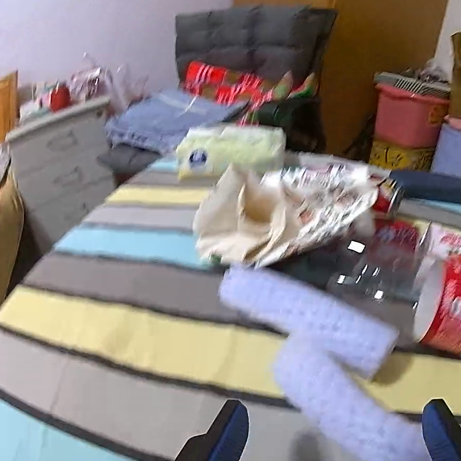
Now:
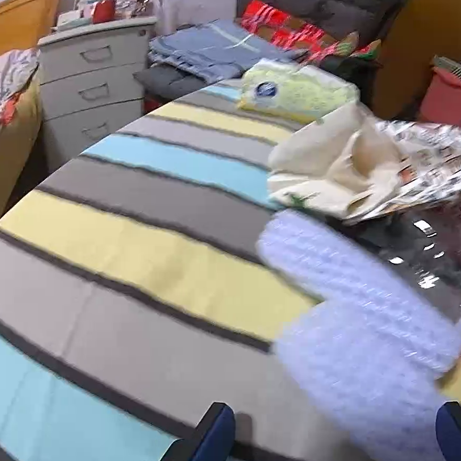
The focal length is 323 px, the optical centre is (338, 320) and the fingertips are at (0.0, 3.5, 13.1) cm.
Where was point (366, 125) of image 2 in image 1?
[248, 183]
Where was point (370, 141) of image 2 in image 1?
[257, 195]
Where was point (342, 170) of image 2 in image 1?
[244, 223]
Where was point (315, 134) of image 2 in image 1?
[217, 198]
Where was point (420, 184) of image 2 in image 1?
[318, 222]
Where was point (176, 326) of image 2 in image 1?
[127, 379]
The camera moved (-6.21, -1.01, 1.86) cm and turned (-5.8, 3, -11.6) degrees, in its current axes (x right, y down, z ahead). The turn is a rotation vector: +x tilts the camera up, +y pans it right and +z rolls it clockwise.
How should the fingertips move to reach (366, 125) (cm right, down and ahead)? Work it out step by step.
In image 1: (248, 183)
Lens distortion: too large to triangulate
Estimated depth ≈ 15.9 cm
Right of the camera ≈ 1.6 cm
Down from the camera ≈ -11.0 cm
Offset = (right, down, depth) − fingertips = (1.6, -11.0, 15.9) − (0.0, 3.5, 13.1) = (1.6, -14.5, 2.8) cm
Would closing now pinch that exact spot? no
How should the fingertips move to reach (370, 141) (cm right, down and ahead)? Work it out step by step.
In image 1: (257, 195)
Lens distortion: too large to triangulate
Estimated depth ≈ 16.7 cm
Right of the camera ≈ 1.9 cm
Down from the camera ≈ -10.4 cm
Offset = (right, down, depth) − fingertips = (1.9, -10.4, 16.7) − (0.0, 3.5, 13.1) = (1.9, -13.9, 3.6) cm
Would closing now pinch that exact spot? no
